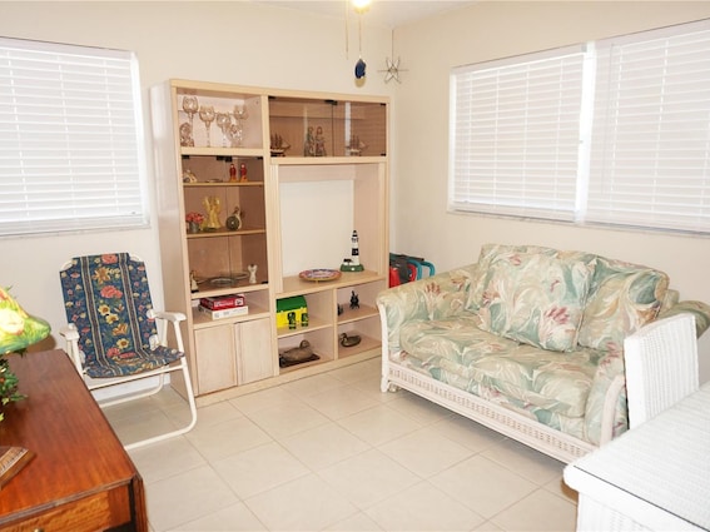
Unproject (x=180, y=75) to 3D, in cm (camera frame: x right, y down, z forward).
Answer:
(-112, -123, 349)

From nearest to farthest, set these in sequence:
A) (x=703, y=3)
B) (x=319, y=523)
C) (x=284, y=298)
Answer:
(x=319, y=523)
(x=703, y=3)
(x=284, y=298)

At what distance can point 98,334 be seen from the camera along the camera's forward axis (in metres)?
3.17

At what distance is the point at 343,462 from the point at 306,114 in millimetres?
2347

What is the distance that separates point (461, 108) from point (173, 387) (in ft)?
9.40

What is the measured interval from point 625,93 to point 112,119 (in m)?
3.02

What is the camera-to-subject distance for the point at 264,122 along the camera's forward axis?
11.1 feet

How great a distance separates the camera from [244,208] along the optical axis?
145 inches

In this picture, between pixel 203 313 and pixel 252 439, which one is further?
pixel 203 313

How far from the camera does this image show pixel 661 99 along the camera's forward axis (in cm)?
289

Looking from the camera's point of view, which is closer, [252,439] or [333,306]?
[252,439]

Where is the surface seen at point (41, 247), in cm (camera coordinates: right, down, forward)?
(-183, -11, 319)

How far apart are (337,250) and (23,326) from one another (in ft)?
10.3

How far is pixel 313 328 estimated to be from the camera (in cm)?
388

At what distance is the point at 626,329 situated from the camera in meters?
2.73

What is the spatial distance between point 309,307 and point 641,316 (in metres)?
2.29

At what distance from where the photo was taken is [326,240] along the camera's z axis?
170 inches

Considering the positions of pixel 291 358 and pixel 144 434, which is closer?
pixel 144 434

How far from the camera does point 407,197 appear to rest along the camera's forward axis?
4.55 metres

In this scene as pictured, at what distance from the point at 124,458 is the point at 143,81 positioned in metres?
2.61

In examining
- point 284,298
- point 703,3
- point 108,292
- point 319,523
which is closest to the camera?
point 319,523

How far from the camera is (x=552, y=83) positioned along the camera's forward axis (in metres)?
3.40

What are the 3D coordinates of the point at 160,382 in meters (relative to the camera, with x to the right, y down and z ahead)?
(-1.28, 0.77, 3.59)
